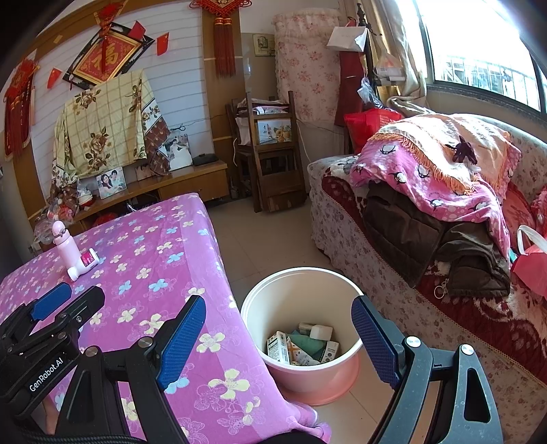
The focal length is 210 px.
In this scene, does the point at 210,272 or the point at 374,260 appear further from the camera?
the point at 374,260

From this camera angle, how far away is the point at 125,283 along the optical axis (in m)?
0.38

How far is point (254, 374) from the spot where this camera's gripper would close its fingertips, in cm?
16.1

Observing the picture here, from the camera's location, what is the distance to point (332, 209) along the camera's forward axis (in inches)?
33.60

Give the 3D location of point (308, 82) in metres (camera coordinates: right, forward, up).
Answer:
(0.251, 1.270, 1.239)

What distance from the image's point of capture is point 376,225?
561 millimetres

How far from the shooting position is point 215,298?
1.111 ft

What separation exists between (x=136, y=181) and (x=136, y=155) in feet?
1.05

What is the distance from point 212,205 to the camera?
177.8 cm

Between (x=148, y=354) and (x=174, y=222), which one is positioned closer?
(x=148, y=354)

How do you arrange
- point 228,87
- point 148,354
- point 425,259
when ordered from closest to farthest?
point 148,354 < point 425,259 < point 228,87

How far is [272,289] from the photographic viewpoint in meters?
0.50

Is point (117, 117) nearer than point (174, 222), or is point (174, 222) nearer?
point (174, 222)

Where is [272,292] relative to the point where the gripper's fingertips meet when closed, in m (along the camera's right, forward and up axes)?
(-0.010, 0.374, -0.085)

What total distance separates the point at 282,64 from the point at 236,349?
1.87 m

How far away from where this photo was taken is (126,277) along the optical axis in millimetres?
393

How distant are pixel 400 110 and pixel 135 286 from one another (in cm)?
139.3

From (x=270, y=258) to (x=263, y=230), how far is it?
0.30 metres

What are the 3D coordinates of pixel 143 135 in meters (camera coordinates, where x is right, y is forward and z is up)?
(-0.950, 1.143, 0.771)

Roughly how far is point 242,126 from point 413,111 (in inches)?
46.70

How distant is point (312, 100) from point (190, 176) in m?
1.10

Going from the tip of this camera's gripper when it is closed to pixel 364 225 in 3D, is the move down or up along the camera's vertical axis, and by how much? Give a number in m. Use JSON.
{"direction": "up", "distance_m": 0.091}

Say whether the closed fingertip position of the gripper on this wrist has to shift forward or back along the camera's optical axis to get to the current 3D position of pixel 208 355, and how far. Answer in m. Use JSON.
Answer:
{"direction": "forward", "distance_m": 0.119}

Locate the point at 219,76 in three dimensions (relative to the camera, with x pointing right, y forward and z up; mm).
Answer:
(-479, 1334, 1414)

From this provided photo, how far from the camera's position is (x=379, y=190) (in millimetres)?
538

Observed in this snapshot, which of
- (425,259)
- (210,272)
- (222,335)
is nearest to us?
(222,335)

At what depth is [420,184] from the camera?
1.606ft
